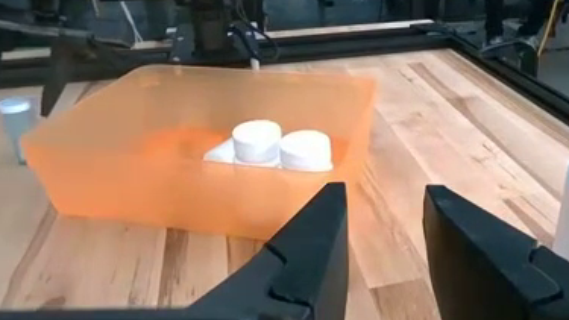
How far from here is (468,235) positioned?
7.7cm

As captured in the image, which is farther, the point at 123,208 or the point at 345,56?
the point at 345,56

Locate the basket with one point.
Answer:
[216,161]

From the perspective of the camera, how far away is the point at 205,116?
53.9 centimetres

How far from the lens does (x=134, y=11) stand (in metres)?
1.264

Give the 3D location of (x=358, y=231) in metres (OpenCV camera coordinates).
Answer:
(0.057, 0.053, 0.371)

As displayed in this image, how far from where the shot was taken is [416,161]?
0.453 m

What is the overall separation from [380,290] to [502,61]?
1.514ft

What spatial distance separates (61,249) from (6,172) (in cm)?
15.3

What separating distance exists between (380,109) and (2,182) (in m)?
0.378

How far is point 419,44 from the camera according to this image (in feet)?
2.461

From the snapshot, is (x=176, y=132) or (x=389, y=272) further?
(x=176, y=132)

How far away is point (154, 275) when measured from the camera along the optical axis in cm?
34.9

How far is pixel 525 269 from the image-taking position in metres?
0.066

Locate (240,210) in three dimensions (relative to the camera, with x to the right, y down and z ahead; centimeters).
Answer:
(-2.9, 3.5, 35.8)

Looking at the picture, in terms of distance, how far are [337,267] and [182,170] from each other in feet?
0.912

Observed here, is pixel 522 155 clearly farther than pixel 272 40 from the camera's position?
No

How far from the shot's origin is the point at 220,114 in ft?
1.747
